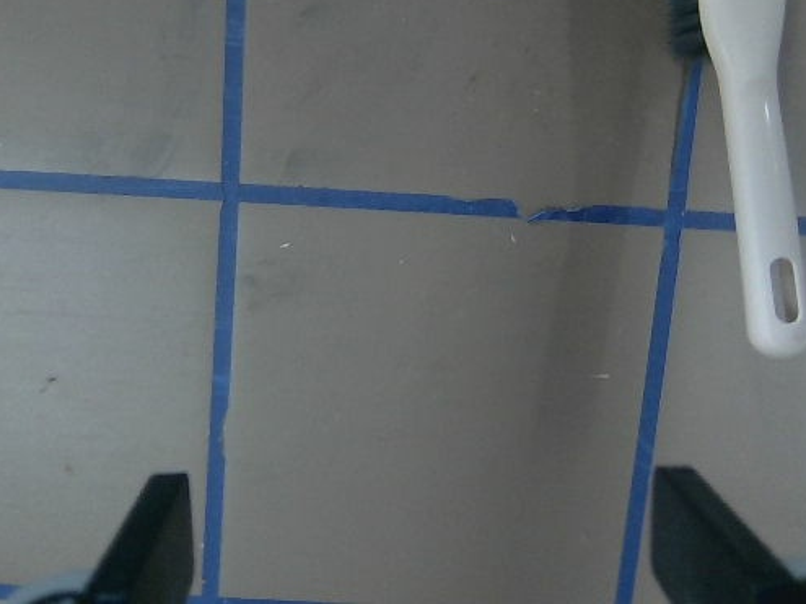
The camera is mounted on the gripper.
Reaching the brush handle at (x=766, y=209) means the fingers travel 6.4 inches to the right, 1.8 inches up and 6.8 inches forward.
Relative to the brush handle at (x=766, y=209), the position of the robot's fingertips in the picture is lower.
